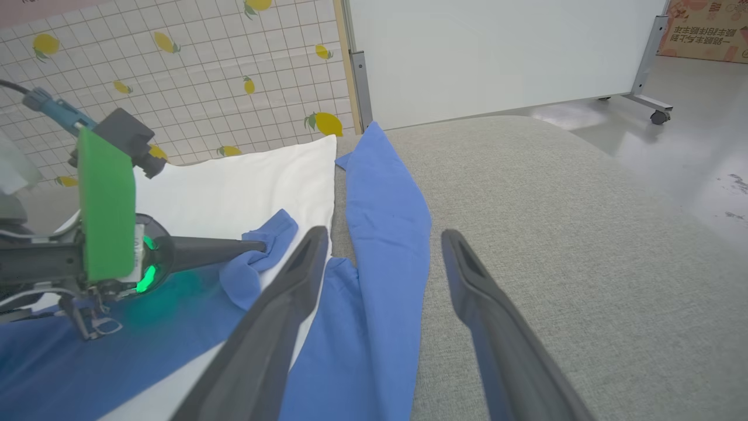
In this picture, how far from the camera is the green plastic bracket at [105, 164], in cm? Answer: 14.5cm or so.
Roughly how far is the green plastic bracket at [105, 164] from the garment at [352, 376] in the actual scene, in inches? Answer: Estimated: 7.1in.
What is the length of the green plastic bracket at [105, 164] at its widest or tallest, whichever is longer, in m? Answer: Around 0.074m long.
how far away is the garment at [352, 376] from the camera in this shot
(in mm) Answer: I'd say 173mm.
